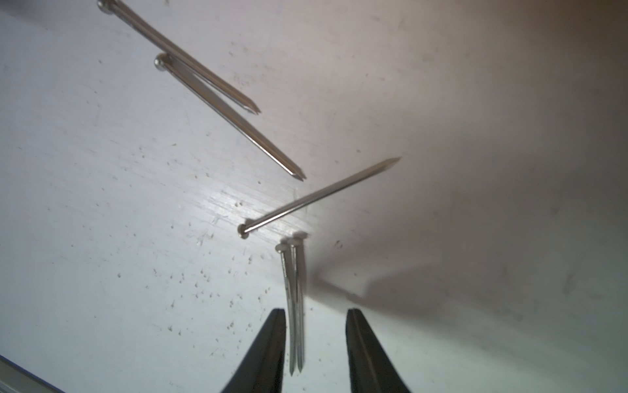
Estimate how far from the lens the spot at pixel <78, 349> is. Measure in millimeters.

roughly 152 millimeters

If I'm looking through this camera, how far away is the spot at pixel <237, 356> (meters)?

roughly 0.127 meters

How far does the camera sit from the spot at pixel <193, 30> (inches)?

roughly 3.4 inches

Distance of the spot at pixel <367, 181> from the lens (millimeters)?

roughly 90 millimeters

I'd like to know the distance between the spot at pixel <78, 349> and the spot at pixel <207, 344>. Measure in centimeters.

roughly 10.6 centimeters

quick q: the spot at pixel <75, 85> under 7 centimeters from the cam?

no

